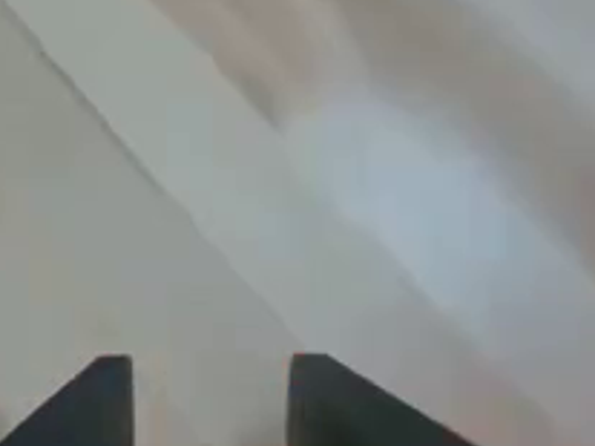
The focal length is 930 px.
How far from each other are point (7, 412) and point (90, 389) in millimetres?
231

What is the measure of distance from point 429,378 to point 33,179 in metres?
0.150

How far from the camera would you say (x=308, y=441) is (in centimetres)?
9.8

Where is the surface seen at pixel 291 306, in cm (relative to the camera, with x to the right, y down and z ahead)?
(-0.3, 2.7, 31.2)

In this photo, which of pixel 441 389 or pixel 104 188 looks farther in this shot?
pixel 104 188

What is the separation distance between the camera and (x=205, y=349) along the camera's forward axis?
0.309 m

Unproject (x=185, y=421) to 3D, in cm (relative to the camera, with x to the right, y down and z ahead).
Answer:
(-3.7, 6.4, 30.3)

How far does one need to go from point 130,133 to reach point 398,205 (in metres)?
0.095

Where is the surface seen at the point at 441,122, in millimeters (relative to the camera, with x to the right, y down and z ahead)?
(46, -34, 328)

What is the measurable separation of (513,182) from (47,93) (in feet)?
0.537

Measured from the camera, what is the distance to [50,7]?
34.4 cm

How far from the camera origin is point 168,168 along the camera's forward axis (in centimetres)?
32.6

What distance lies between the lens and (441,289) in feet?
1.027

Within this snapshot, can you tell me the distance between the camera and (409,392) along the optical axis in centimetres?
30.4

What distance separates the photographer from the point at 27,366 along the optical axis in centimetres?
30.9

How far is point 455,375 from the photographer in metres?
0.306

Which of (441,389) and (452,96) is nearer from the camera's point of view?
(441,389)

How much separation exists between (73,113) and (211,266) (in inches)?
3.01

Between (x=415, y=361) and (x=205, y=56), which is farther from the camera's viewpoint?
(x=205, y=56)

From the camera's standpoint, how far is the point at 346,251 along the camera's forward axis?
0.317m

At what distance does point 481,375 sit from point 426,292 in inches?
1.20
